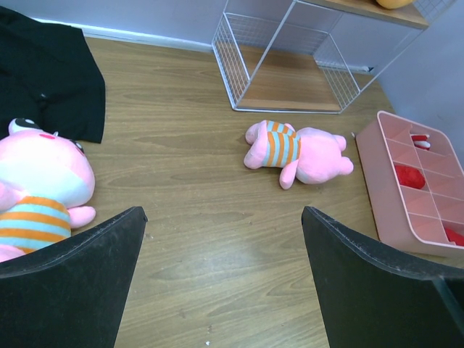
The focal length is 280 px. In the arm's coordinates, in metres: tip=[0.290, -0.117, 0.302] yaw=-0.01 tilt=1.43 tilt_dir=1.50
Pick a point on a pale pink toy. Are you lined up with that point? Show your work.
Pale pink toy: pixel (39, 181)
Going straight down, the gripper lands at: (151, 294)
Gap right in the image ~ -0.147 m
Gap up in the image ~ 0.098 m
Image right, in the arm's axes = (cos(yaw), sin(yaw)) = (cos(-0.01), sin(-0.01)) = (1.000, -0.010)
Image up, in the arm's axes = (-sin(yaw), cos(yaw)) = (0.010, 1.000)
Move = gap right * image right + gap up * image up = -0.147 * (1.000, -0.010) + 0.098 * (0.010, 1.000) = (-0.146, 0.099) m
New position = tip + move = (0.290, -0.117) + (-0.146, 0.099) = (0.144, -0.018) m
Length of the move = sqrt((-0.146)**2 + 0.099**2) = 0.176 m
Lined up (within 0.02 m)? 0.176 >= 0.02, so no
